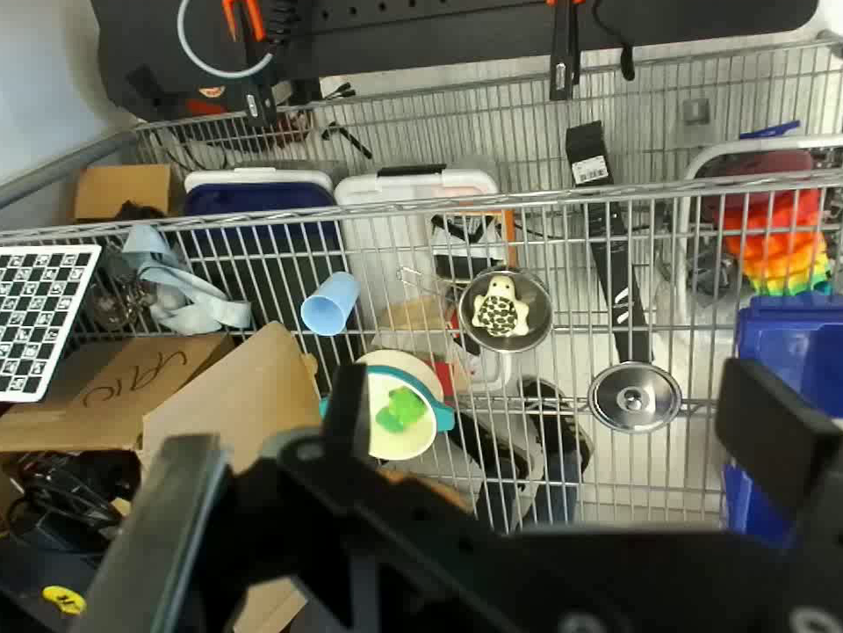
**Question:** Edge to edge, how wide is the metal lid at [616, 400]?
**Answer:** about 9.7 centimeters

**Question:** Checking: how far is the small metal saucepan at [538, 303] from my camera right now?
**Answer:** about 65.3 centimeters

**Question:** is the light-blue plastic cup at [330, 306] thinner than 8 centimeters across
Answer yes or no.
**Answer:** yes

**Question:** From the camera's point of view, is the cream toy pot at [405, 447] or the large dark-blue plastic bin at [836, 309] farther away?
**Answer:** the cream toy pot

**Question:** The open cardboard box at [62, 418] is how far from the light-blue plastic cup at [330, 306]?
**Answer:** about 32.7 centimeters

